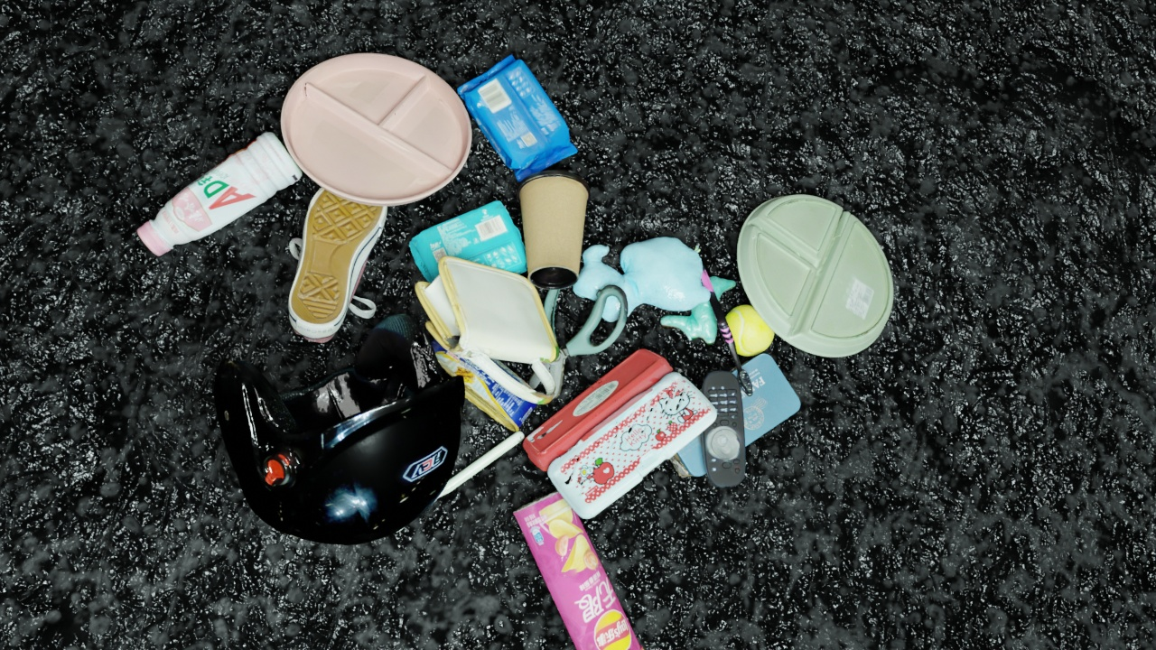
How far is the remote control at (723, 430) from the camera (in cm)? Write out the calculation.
Opposite edges: (719, 370), (726, 487)
Physical size across the view ≈ 13.8 cm
Size in pixels = √((726 − 719)² + (487 − 370)²) = 117 px
Focal length ≈ 830 px
Distance from the camera = focal length × physical size / size in pixels = 830 × 13.8 / 117 = 97.9 cm
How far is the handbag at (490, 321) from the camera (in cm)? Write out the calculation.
Opposite edges: (417, 284), (562, 384)
Physical size across the view ≈ 20.2 cm
Size in pixels = √((562 − 417)² + (384 − 284)²) = 176 px
Distance from the camera = focal length × physical size / size in pixels = 830 × 20.2 / 176 = 95.3 cm
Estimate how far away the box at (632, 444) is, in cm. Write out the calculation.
Opposite edges: (555, 488), (690, 381)
Physical size across the view ≈ 20.2 cm
Size in pixels = √((690 − 555)² + (488 − 381)²) = 172 px
Distance from the camera = focal length × physical size / size in pixels = 830 × 20.2 / 172 = 97.5 cm
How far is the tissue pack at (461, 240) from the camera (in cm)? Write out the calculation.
Opposite edges: (419, 271), (519, 230)
Physical size across the view ≈ 13.5 cm
Size in pixels = √((519 − 419)² + (271 − 230)²) = 108 px
Distance from the camera = focal length × physical size / size in pixels = 830 × 13.5 / 108 = 103.8 cm
